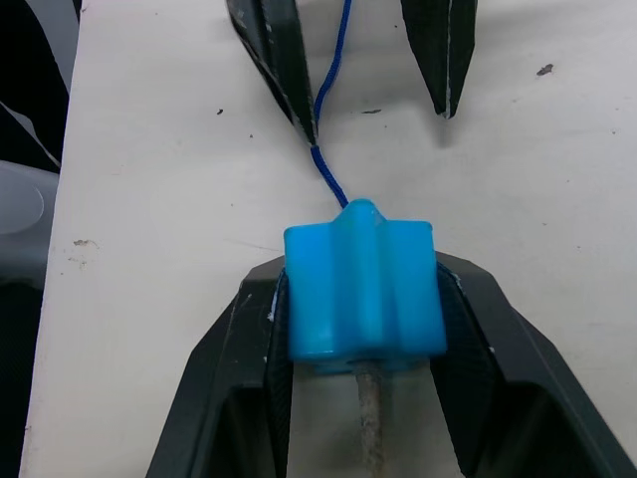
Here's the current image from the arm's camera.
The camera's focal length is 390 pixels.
greater camera distance (the point at column 84, row 147, the blue block at column 361, row 290) ... point at column 84, row 147
the point at column 349, row 424 / the point at column 84, row 147 distance (cm) ... 11.9
the blue block at column 361, row 290 to the point at column 470, row 457 straight line (cm) ... 3.4
the point at column 343, row 166 observed depth (cm) ... 11.9
